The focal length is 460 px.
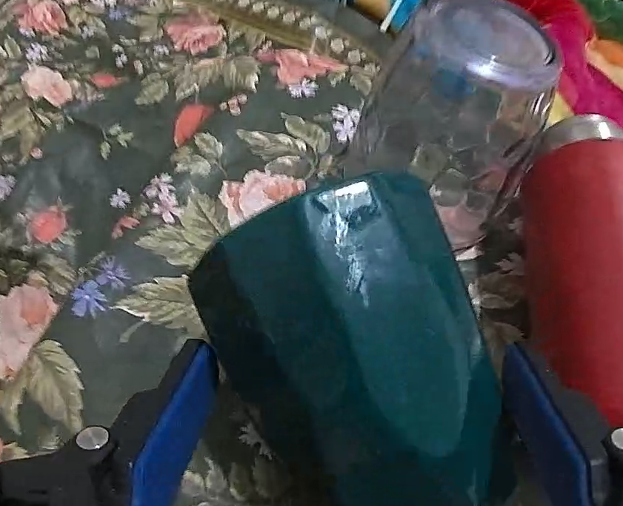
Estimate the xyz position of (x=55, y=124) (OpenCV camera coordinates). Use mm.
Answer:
(-141, -67, 213)

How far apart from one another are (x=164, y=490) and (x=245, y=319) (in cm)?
4.1

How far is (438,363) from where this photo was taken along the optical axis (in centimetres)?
9.0

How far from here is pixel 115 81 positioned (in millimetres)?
283

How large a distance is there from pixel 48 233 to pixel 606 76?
548 millimetres

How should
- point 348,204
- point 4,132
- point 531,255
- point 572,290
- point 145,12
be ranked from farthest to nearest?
point 145,12 > point 4,132 > point 531,255 > point 572,290 > point 348,204

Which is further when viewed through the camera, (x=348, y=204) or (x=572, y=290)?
(x=572, y=290)

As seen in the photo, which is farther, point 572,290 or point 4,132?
point 4,132

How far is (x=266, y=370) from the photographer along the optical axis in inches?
3.85

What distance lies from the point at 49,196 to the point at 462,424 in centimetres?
20.5

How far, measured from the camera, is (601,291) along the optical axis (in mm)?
114

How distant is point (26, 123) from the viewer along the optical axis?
8.67 inches

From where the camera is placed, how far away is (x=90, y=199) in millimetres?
203

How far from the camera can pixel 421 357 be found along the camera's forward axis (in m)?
0.089

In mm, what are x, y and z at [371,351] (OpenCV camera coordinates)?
(12, 19, 87)

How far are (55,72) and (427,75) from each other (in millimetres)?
265

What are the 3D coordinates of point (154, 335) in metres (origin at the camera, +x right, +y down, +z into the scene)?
(-0.056, 0.029, 0.153)

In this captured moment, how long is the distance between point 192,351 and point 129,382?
0.057 metres

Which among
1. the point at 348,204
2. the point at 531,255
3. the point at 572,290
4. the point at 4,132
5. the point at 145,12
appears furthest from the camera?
the point at 145,12

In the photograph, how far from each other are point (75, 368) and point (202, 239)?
6.9 centimetres

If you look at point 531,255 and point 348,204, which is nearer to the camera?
point 348,204

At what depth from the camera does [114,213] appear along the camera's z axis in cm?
20.4

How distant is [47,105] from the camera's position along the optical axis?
0.775 feet
